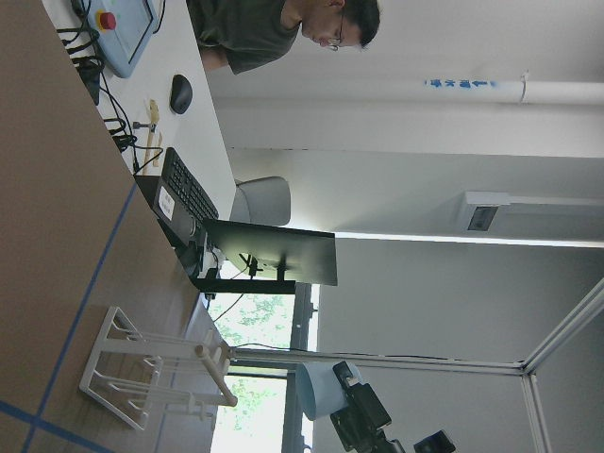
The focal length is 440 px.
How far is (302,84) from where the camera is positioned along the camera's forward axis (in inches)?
97.62

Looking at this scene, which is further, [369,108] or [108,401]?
[369,108]

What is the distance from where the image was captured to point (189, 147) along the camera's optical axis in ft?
4.250

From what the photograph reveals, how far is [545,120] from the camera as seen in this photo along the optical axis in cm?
236.8

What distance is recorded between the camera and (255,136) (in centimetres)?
244.8

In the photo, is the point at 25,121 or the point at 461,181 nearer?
the point at 25,121

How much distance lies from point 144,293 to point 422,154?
6.025 ft

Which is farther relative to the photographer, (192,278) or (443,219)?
(443,219)

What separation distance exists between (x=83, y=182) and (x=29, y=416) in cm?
31.1

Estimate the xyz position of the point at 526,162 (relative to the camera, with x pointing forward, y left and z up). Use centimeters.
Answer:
(230.6, -117.6, 34.9)

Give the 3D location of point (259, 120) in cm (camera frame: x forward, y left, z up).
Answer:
(250.8, 24.8, 62.2)

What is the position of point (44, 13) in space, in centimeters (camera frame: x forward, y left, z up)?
(53.1, 31.4, 26.3)

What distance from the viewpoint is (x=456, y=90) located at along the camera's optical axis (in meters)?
2.359

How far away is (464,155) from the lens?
2.302 meters

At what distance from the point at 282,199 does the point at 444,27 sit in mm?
1332

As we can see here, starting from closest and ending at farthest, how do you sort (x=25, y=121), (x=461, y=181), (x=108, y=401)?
(x=25, y=121), (x=108, y=401), (x=461, y=181)

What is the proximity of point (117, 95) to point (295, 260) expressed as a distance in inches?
22.89

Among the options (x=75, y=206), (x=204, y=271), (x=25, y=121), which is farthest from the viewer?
(x=204, y=271)

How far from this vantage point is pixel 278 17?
155.9cm

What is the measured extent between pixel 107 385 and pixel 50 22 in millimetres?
531

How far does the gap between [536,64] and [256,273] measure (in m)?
2.253

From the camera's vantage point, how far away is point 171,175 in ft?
3.719

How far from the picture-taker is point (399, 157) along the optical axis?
236.0 centimetres
